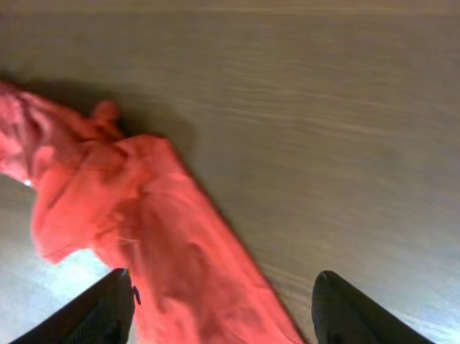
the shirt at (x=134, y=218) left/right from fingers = left by 96 millimeters
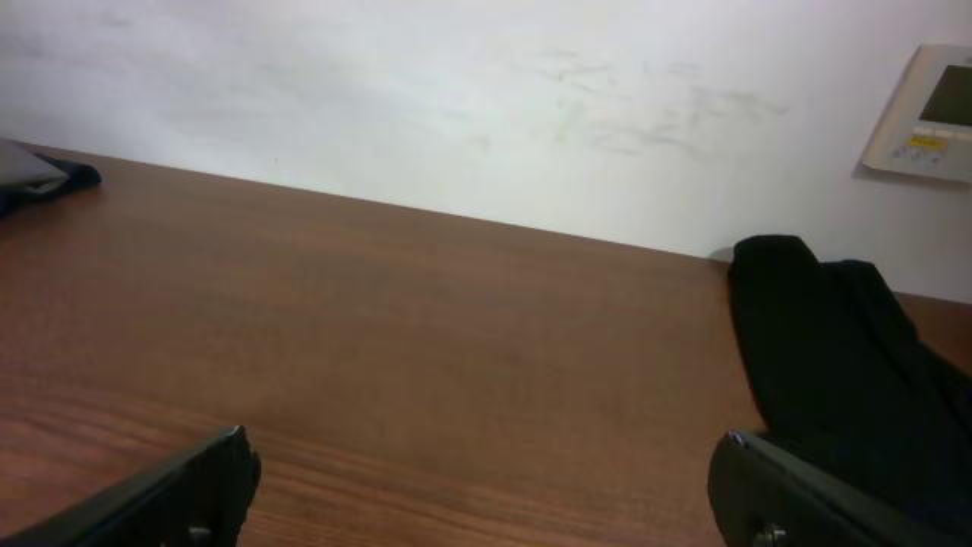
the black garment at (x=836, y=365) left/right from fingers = right by 301 millimeters
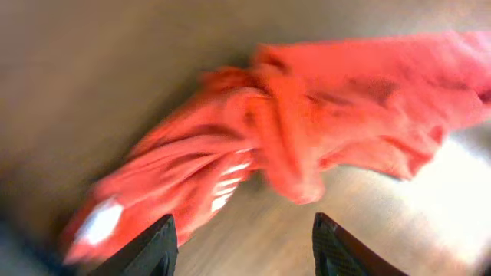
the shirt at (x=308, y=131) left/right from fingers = right by 67 millimeters
